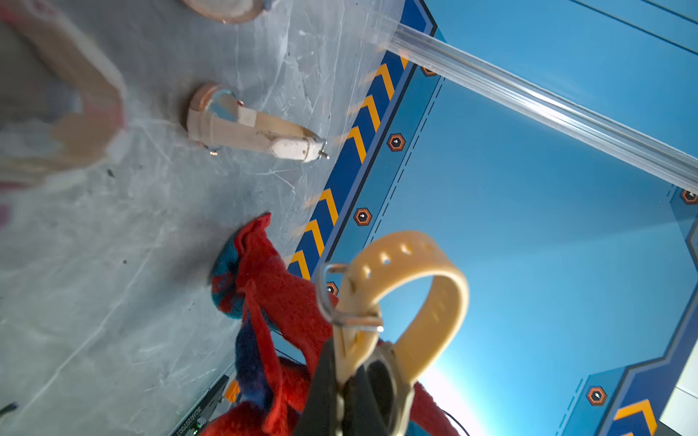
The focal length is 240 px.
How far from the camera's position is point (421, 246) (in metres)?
0.071

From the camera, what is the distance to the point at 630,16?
1.246ft

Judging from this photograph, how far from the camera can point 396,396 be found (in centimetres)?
8.6

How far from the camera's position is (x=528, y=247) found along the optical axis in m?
0.596

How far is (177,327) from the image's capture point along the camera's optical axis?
0.189 metres

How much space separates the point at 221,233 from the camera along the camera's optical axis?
0.190 m

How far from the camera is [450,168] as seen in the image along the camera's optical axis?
61.4 cm

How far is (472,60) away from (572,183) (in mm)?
369

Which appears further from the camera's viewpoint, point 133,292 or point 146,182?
point 133,292

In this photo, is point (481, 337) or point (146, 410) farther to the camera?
point (481, 337)

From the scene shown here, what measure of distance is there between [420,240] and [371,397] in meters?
0.043

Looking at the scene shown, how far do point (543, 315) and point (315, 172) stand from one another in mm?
639

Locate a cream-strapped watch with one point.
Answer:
[420,260]

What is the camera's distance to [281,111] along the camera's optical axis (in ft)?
0.640

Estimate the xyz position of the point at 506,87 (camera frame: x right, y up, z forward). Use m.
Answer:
(0.400, 0.286, 0.590)

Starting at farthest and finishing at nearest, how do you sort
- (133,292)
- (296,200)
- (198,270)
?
(296,200) → (198,270) → (133,292)

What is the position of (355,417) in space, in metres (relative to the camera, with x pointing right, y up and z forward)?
(0.003, -0.047, 0.061)

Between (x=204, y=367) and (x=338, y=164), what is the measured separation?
0.475m
